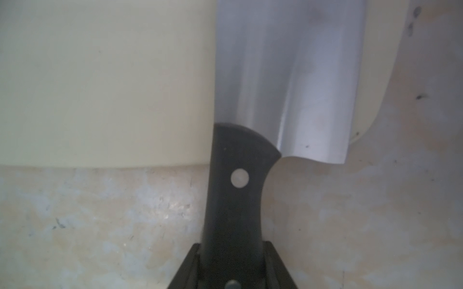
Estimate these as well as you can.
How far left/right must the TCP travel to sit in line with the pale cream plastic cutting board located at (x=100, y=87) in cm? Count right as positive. -6.9
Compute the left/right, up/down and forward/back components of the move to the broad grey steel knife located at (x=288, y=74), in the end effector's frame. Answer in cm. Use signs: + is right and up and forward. [+2.8, +8.3, +2.3]
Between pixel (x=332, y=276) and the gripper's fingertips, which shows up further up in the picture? The gripper's fingertips.
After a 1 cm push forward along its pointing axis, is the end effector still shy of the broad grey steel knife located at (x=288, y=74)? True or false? True.
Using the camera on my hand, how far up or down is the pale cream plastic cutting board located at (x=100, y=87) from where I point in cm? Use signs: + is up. +7.7
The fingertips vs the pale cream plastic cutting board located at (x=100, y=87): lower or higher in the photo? Lower.
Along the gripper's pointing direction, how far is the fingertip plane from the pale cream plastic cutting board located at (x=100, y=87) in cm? 2.6
